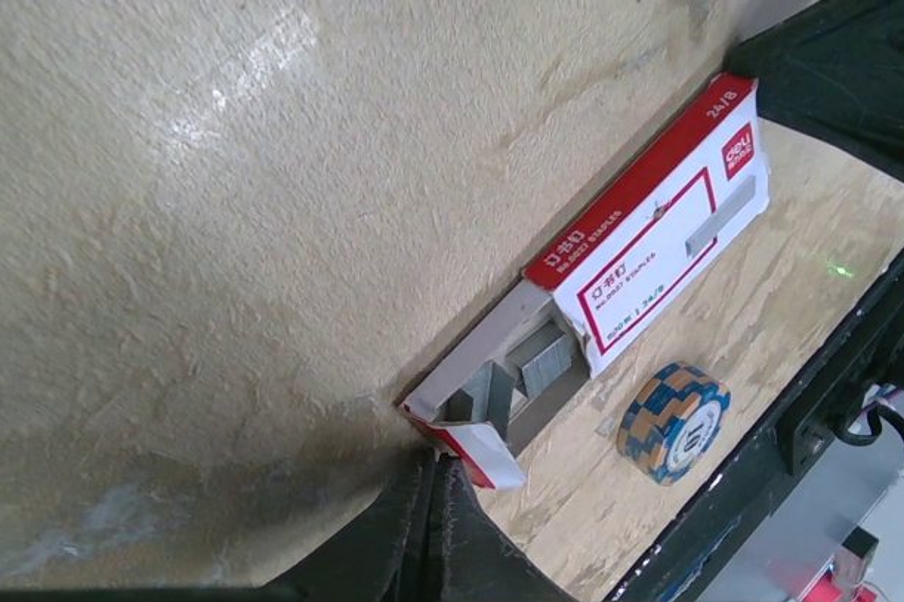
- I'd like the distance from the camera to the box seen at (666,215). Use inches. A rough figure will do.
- 6 inches
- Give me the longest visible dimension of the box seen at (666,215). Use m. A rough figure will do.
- 0.10 meters
